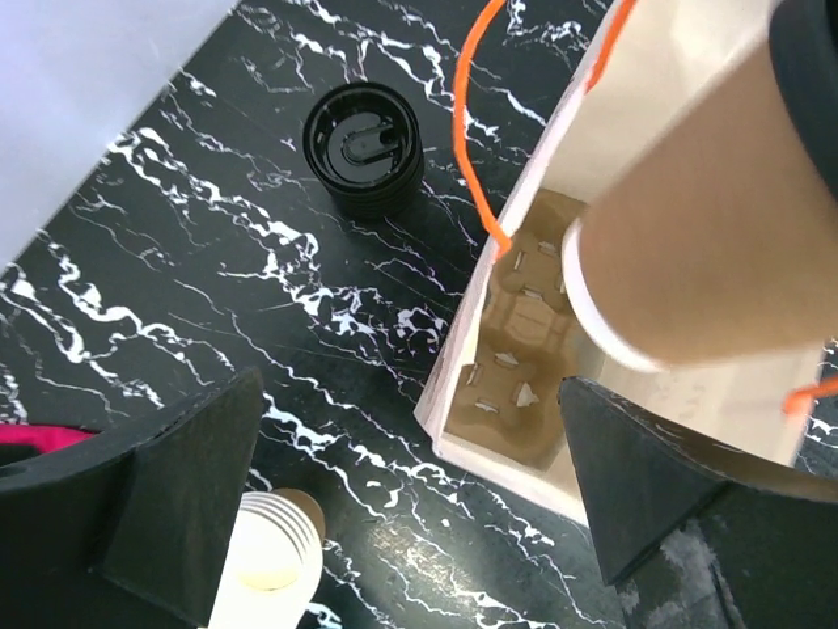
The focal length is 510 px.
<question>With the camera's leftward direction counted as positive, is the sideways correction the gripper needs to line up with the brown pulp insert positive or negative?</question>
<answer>Negative.</answer>
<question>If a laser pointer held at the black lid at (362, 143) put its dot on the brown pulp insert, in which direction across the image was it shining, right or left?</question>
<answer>Right.</answer>
